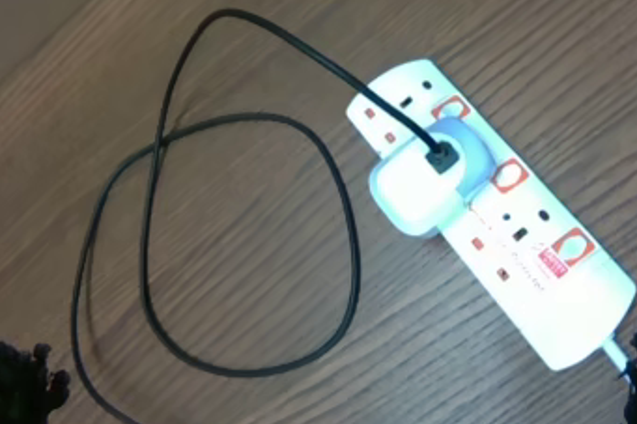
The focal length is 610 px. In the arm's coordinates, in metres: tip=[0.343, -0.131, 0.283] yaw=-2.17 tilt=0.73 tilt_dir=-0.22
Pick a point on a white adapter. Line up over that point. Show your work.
White adapter: at (408, 191)
Going straight down, the gripper lands at: (497, 326)
Gap right in the picture ≈ -0.042 m
Gap up in the picture ≈ 0.076 m
Picture right, in the arm's axes = (cos(yaw), sin(yaw)) = (cos(-2.17), sin(-2.17)) = (-0.564, -0.826)
Picture up, in the arm's axes = (-sin(yaw), cos(yaw)) = (0.826, -0.564)
Move = gap right · picture right + gap up · picture up = -0.042 · (-0.564, -0.826) + 0.076 · (0.826, -0.564) = (0.086, -0.008) m
Goal = tip + move = (0.343, -0.131) + (0.086, -0.008) = (0.429, -0.139) m
Length of the move = √(0.086² + (-0.008)²) = 0.086 m
Lined up already (within 0.02 m)? 0.086 ≥ 0.02, so no
